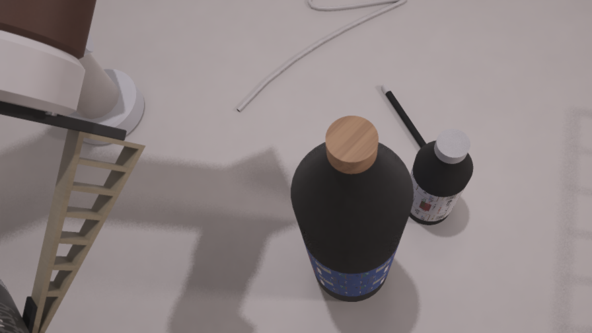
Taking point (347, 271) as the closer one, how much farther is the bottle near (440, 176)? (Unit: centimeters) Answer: Approximately 6.7 cm.
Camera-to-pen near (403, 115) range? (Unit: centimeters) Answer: Approximately 60.5 cm.
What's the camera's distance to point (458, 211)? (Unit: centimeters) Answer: Approximately 55.2 cm.
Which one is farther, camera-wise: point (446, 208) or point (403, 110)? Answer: Point (403, 110).
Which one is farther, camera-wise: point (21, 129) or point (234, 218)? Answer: Point (21, 129).
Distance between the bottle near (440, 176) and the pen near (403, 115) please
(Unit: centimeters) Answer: Approximately 18.1 cm.
